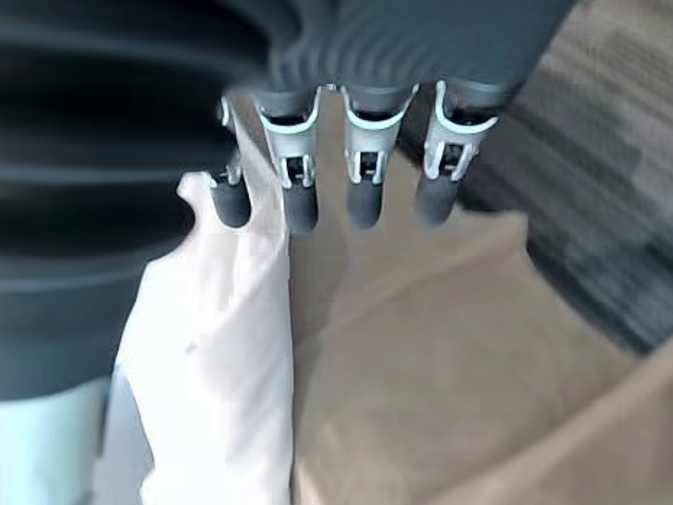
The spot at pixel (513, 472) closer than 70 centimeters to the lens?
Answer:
Yes
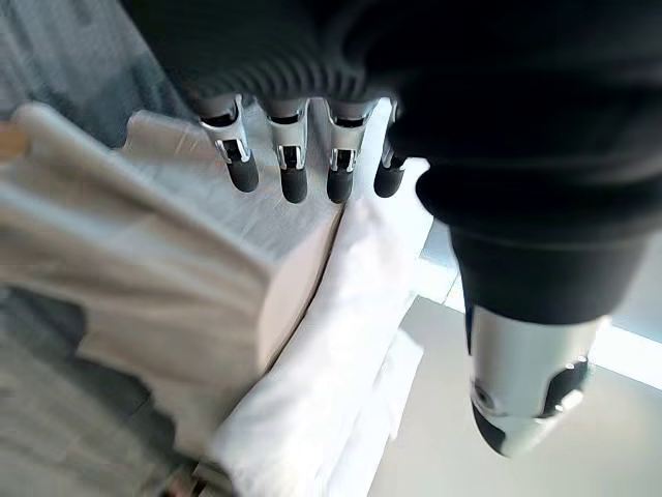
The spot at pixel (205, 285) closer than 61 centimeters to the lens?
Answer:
Yes
